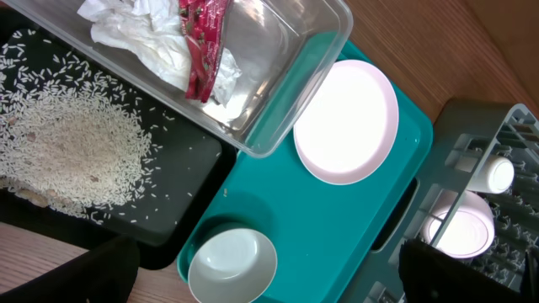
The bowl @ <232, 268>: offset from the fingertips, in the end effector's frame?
57 mm to the left / 267 mm down / 221 mm forward
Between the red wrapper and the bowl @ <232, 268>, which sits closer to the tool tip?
the red wrapper
